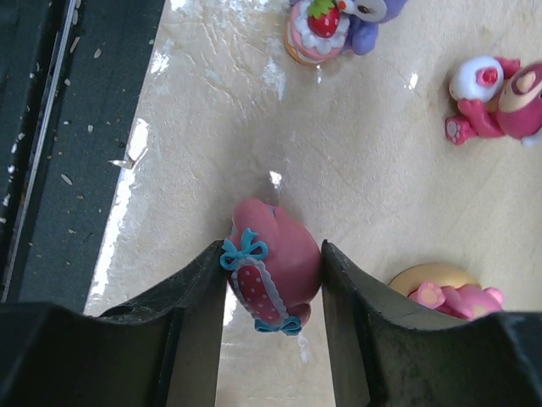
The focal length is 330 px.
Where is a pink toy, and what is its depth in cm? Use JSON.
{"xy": [469, 303], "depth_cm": 17.1}
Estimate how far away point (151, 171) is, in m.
0.158
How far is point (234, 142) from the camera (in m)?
0.163
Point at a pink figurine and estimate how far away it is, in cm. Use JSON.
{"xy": [272, 256], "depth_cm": 12.5}
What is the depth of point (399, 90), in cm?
17.3
